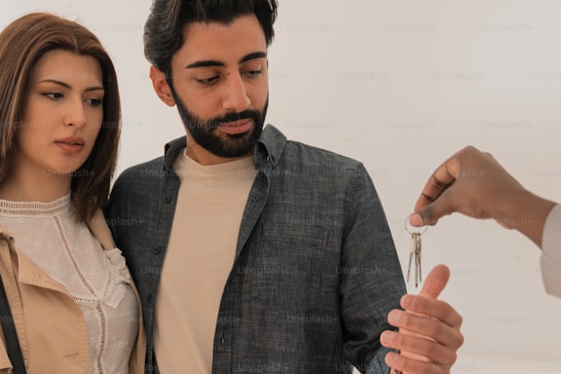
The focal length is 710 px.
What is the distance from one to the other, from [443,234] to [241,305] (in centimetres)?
72

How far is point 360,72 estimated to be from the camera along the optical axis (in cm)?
198

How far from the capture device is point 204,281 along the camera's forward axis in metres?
1.38

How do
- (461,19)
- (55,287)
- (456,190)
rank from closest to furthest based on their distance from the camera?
(456,190)
(55,287)
(461,19)

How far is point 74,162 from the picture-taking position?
139 cm

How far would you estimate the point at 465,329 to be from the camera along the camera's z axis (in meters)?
1.82

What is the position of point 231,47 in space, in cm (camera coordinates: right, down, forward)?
(-10, -27, 142)

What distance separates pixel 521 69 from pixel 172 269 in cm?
96

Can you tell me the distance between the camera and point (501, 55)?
1.77 meters

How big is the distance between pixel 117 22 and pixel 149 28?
1.10 meters

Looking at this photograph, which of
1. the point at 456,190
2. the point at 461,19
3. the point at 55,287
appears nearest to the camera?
the point at 456,190

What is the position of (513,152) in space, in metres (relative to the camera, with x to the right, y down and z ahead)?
(0.56, -0.08, 1.73)

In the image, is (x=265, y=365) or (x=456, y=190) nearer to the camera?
(x=456, y=190)

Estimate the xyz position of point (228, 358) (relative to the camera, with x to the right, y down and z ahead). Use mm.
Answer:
(-97, 318, 1298)

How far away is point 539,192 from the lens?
1.72m

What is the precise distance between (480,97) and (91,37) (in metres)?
0.94

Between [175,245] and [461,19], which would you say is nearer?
[175,245]

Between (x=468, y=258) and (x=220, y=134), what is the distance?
76 cm

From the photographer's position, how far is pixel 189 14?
1.46m

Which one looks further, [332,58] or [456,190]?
[332,58]

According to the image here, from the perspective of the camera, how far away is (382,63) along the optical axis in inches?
76.5

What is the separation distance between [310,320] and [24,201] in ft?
2.00

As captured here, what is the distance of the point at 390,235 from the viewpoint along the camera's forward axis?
1344 mm
